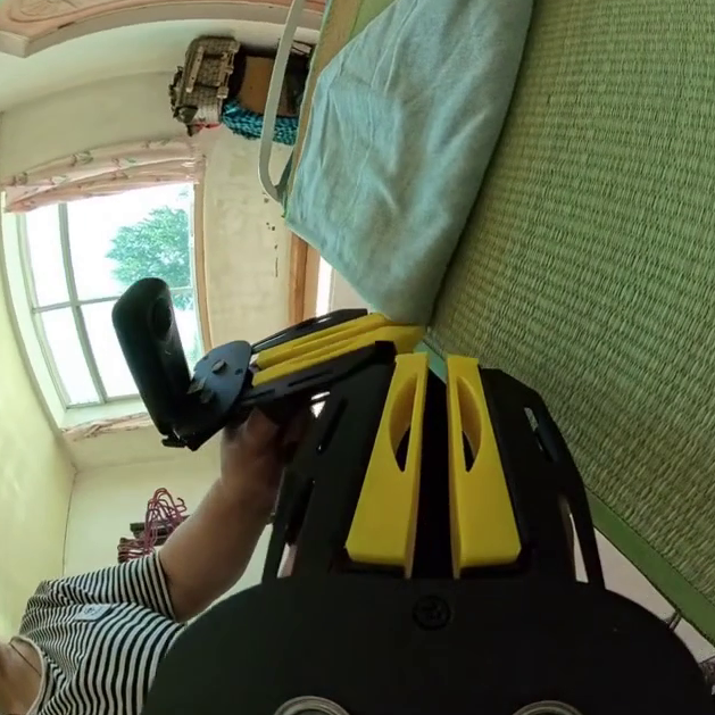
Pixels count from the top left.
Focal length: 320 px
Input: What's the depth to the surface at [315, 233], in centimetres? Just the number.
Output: 42.9
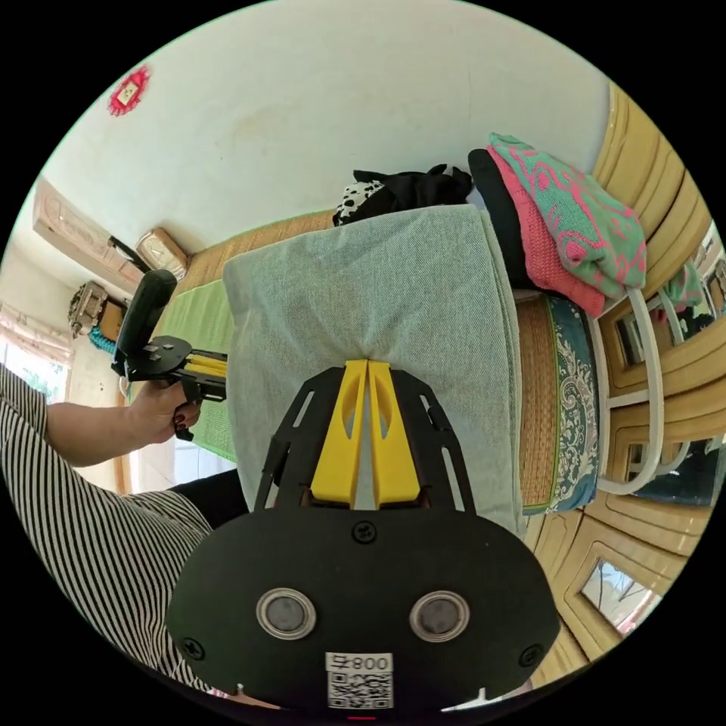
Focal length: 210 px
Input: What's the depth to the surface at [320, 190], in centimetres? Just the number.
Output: 64.9
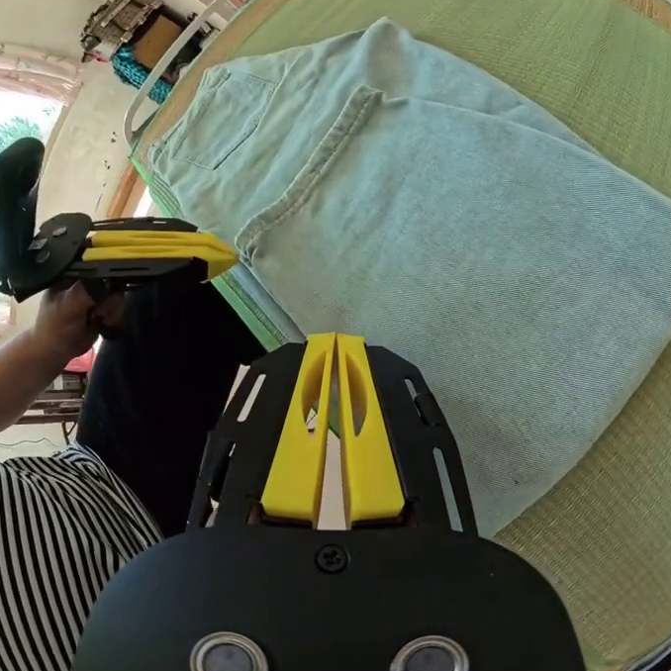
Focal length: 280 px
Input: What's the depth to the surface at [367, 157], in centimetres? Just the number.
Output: 20.5
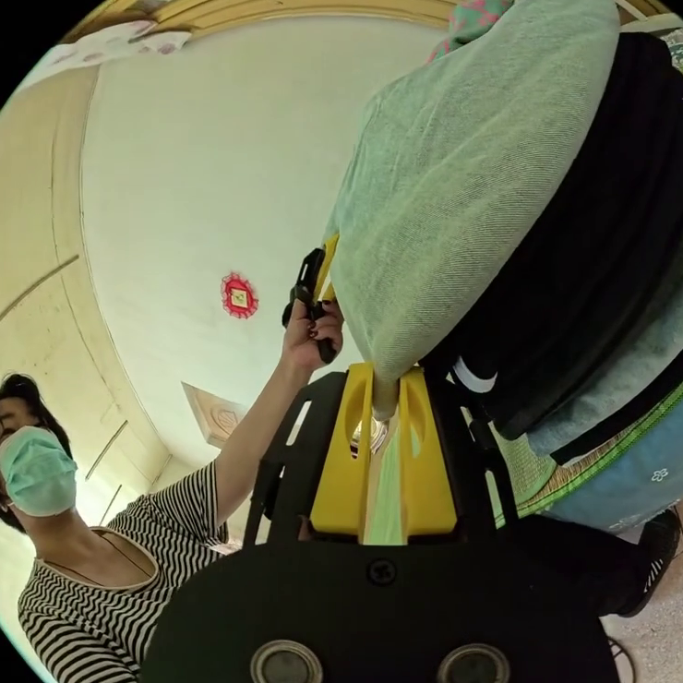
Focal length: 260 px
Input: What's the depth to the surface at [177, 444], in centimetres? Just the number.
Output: 314.7
